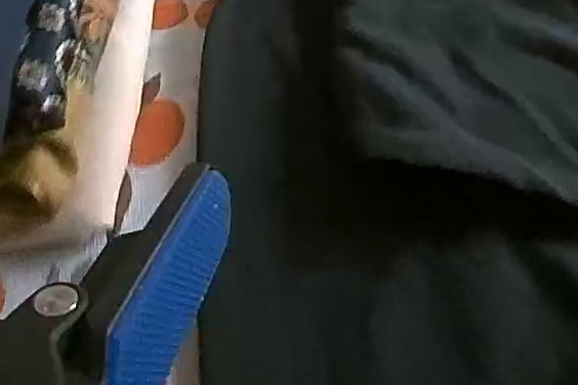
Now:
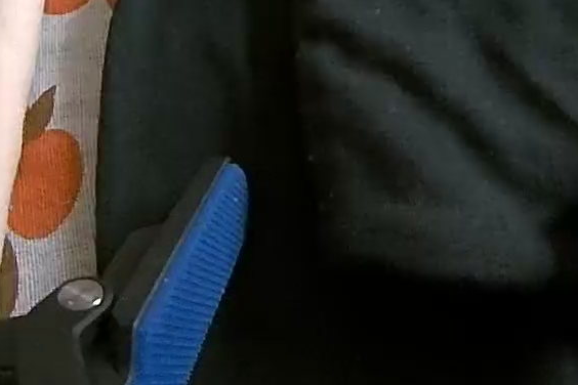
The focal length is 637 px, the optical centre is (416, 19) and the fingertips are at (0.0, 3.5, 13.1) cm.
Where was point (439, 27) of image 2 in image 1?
[424, 42]
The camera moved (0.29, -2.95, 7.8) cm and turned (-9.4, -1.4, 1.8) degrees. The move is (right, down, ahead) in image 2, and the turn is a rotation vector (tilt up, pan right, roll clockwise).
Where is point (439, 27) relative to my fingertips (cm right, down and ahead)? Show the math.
In image 1: (424, 42)
Lens distortion: small
With the camera's turn undone = (424, 42) rotated by (9.4, 1.4, -1.8) degrees = (439, -63)
Parallax in y = -63 - 27 = -90 px
Pixels from centre = -63 - 19 = -82 px
Depth = (focal length * move down - pixels from centre * move ahead) / parallax = (637 * (-2.95) - (-82) * 7.8) / (-90) = (-1879.15 - (-639.6)) / (-90) = -1239.55 / (-90) = 13.8 cm
Right of the camera = (x - centre x) * depth / focal length = (439 - 416) * 13.8 / 637 = 0.5 cm
Down from the camera = (y - centre y) * depth / focal length = (27 - 19) * 13.8 / 637 = 0.2 cm
Offset = (right, down, depth) - fingertips = (0.5, 0.2, 13.8) - (0.0, 3.5, 13.1) = (0.5, -3.3, 0.7) cm
Is that point where the fingertips would close? no
